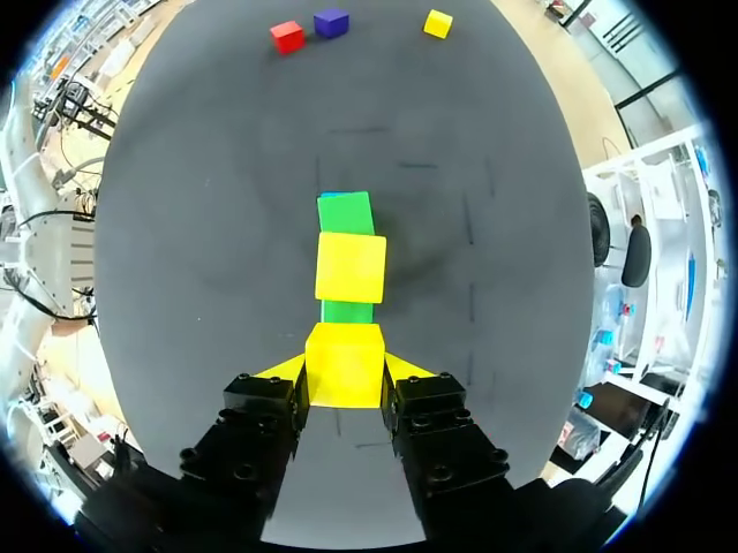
Which is closest to the camera between the green cube located at (346,310) and the spot at pixel (516,258)?
a) the spot at pixel (516,258)
b) the green cube located at (346,310)
Answer: b
Which one's further back, the spot at pixel (406,161) or the spot at pixel (292,379)?
a) the spot at pixel (406,161)
b) the spot at pixel (292,379)
Answer: a
what is distance between the green cube located at (346,310) and the spot at pixel (294,348)
a) 0.06 m
b) 0.09 m
Answer: b
The spot at pixel (294,348) or the spot at pixel (319,347): which one is nearer the camera?
a) the spot at pixel (294,348)
b) the spot at pixel (319,347)
Answer: b
What's the camera's distance to the spot at pixel (170,212)?
a) 0.19 m
b) 0.30 m
Answer: a
